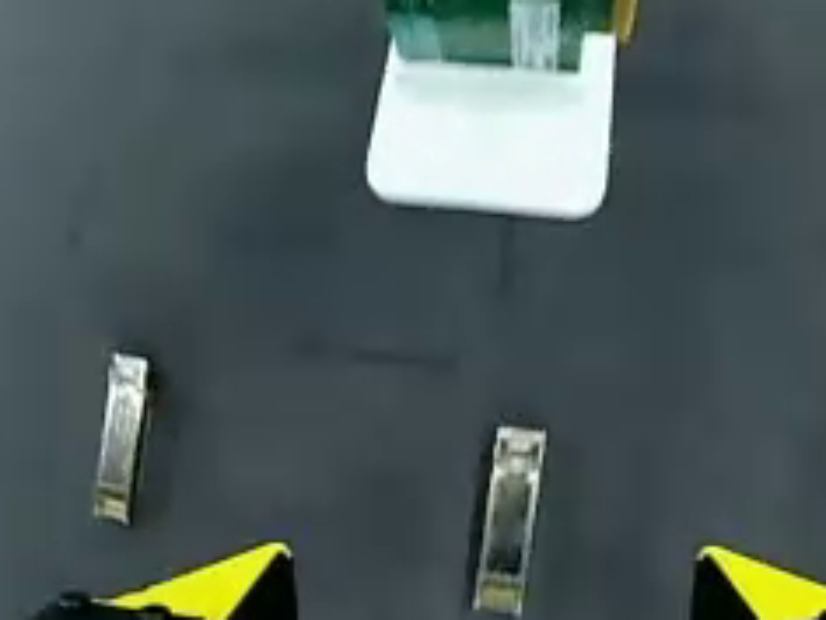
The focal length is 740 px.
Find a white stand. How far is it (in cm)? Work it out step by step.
Position in the image: (488, 141)
Opposite edges: (374, 117), (612, 129)
Size in pixels = sqrt((612 - 374)^2 + (129 - 117)^2) = 238 px
Actual size: about 8.1 cm
Distance from the camera = focal length * actual size / size in pixels = 740 * 8.1 / 238 = 25.2 cm
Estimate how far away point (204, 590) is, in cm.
9.0
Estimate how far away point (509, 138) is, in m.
0.244
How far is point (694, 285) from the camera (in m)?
0.235
